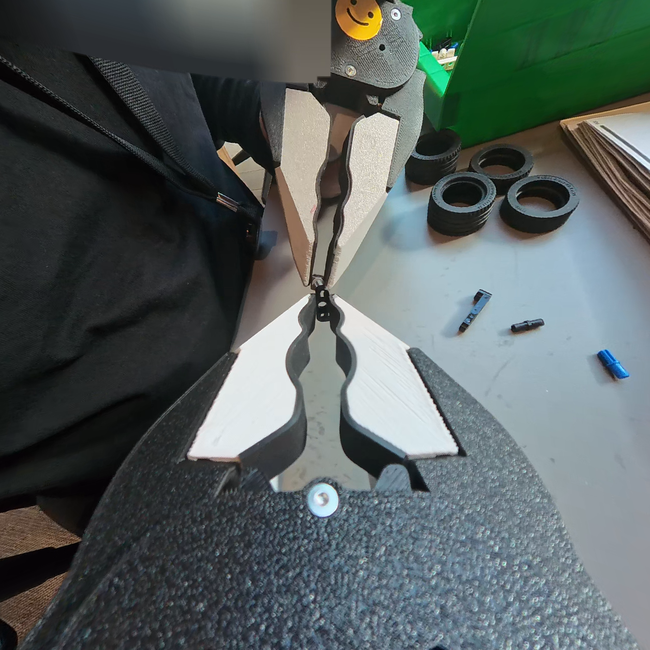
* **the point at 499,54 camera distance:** 180 millimeters
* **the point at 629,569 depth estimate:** 112 millimeters
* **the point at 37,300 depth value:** 128 millimeters
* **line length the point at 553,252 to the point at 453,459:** 187 millimeters
